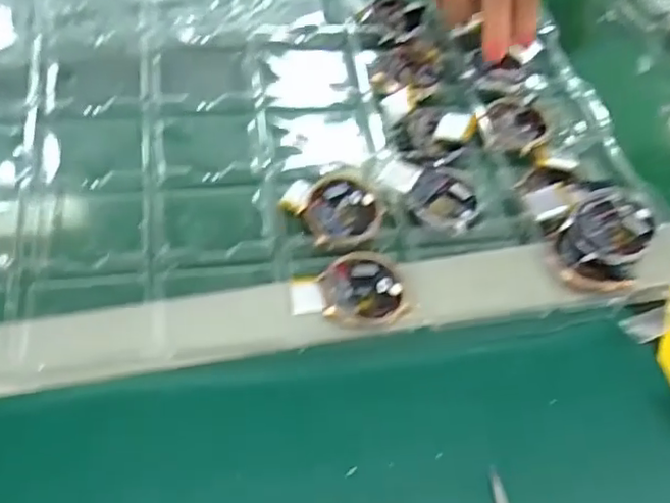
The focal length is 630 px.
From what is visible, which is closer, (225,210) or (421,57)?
(225,210)

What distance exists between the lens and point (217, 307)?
1.105 feet

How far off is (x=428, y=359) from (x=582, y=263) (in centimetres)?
10.7

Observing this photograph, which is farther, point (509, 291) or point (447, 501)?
point (509, 291)

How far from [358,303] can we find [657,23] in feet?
1.10

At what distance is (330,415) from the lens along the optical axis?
30.8 cm

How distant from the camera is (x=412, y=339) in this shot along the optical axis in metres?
0.33

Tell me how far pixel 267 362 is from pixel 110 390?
0.08 m

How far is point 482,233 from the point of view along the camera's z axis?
1.238ft

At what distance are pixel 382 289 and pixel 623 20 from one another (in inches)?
12.85

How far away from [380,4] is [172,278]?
274mm

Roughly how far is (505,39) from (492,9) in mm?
21

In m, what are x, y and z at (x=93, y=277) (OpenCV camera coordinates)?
(-0.130, 0.014, 0.331)

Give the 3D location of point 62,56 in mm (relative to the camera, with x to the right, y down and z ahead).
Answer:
(-185, -131, 424)

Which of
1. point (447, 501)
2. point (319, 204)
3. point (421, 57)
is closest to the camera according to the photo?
point (447, 501)

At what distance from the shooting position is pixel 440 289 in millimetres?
349

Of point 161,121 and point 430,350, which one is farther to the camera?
point 161,121

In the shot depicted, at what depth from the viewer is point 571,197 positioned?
38.2cm

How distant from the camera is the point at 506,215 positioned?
0.38m

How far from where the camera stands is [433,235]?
375 mm

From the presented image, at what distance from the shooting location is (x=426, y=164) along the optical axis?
1.336 feet

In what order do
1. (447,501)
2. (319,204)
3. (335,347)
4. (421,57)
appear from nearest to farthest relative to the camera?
1. (447,501)
2. (335,347)
3. (319,204)
4. (421,57)

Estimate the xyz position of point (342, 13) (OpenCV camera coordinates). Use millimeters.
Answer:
(4, -172, 479)
